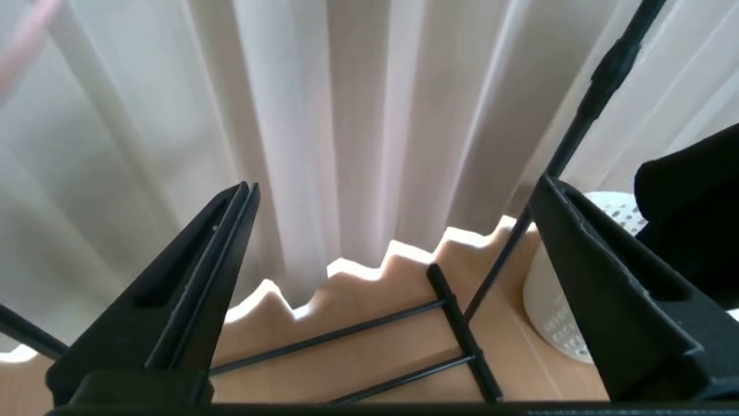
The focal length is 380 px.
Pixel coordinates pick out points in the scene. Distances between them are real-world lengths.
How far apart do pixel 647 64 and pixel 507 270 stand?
665 mm

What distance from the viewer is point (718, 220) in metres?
0.57

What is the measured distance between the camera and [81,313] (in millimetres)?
962

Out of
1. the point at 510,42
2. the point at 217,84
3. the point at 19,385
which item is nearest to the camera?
the point at 217,84

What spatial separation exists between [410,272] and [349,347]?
0.995 ft

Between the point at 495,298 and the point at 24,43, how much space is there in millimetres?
1166

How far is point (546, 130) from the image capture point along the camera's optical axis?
893mm

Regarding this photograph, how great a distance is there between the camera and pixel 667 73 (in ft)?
2.94

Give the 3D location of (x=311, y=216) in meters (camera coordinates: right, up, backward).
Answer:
(-0.125, -0.019, -0.836)

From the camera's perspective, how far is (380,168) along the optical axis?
80.3 centimetres

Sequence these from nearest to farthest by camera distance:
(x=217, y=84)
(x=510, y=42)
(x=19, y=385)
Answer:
(x=217, y=84) → (x=510, y=42) → (x=19, y=385)

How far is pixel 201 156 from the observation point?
67.3 centimetres

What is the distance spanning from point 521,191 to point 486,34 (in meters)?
0.61

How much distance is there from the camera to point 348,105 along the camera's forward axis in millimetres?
711

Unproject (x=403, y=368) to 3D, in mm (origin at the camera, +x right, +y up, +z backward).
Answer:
(95, -427, -1009)

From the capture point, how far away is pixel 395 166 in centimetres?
89.1

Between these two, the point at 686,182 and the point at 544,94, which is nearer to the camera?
the point at 686,182

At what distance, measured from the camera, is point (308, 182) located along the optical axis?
75.9cm

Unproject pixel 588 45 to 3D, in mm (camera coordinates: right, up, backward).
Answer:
(425, 313, -729)

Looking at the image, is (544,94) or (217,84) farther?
(544,94)

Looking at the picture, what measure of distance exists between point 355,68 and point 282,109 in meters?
0.15

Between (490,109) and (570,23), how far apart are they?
0.765 feet

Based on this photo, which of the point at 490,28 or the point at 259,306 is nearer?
the point at 490,28
